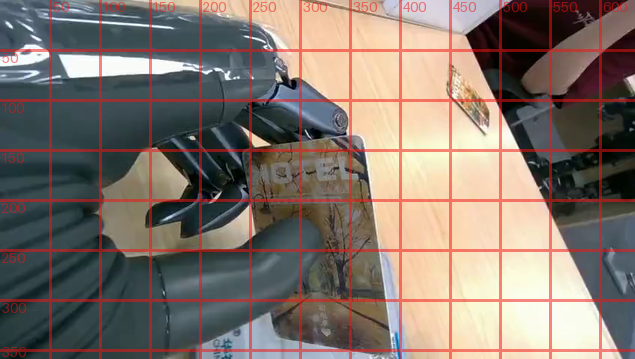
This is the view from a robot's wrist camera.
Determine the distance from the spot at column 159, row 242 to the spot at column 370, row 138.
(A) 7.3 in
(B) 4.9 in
A
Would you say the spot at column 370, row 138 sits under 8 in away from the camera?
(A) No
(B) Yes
A
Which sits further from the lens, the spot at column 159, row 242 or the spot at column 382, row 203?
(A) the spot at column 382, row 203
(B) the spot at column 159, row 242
A
